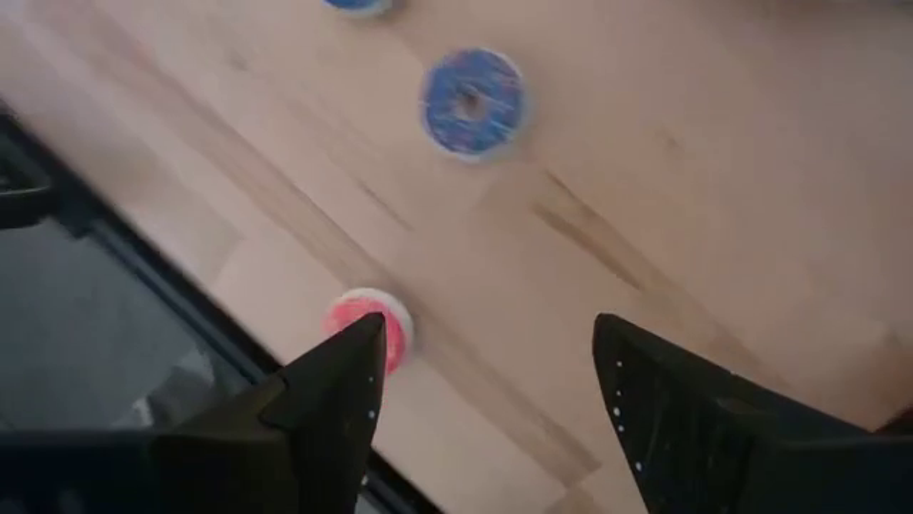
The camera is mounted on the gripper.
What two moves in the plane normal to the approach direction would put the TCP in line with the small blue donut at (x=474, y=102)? 0 centimeters to the left, then 5 centimeters up.
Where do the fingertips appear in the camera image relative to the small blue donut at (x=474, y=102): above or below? Below.
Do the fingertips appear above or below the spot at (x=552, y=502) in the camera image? Above.
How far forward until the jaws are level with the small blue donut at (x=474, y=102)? Approximately 11 centimeters.
